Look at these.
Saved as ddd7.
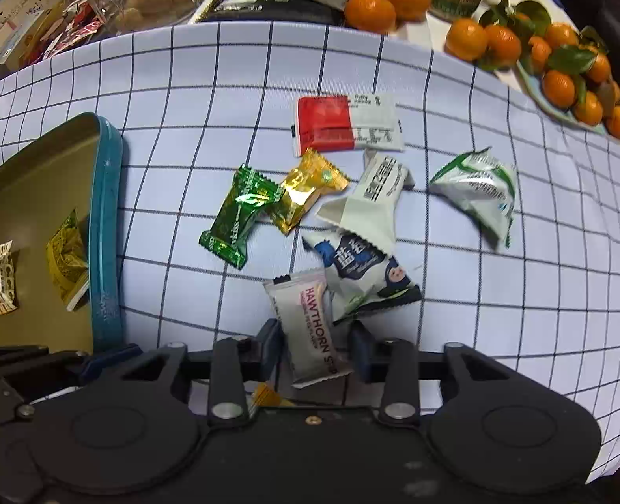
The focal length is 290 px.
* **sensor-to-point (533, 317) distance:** 6.5 inches
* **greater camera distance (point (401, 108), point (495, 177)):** Point (401, 108)
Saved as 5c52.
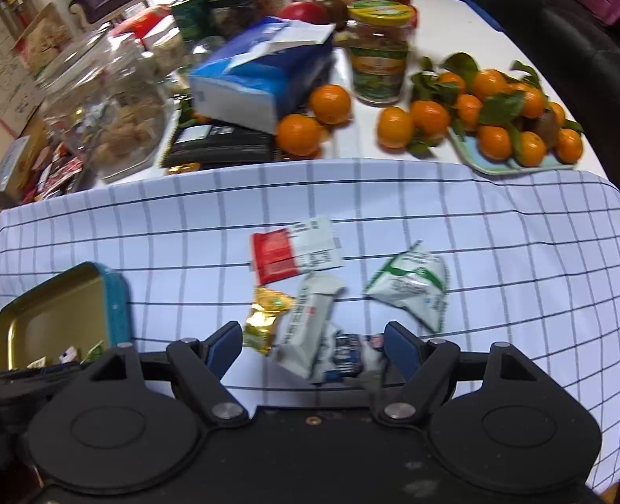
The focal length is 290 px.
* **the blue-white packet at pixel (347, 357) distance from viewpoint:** 7.5 inches
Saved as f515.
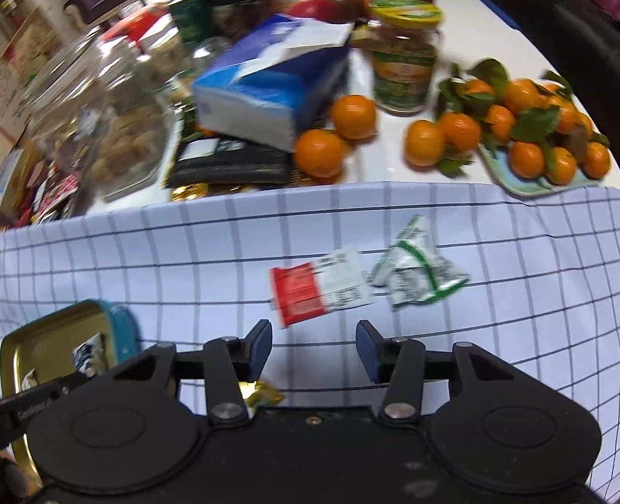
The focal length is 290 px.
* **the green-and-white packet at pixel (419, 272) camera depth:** 7.7 inches
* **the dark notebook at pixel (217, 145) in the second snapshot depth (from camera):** 11.0 inches
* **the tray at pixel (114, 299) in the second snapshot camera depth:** 9.0 inches
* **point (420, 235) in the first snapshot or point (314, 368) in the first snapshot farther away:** Point (420, 235) in the first snapshot
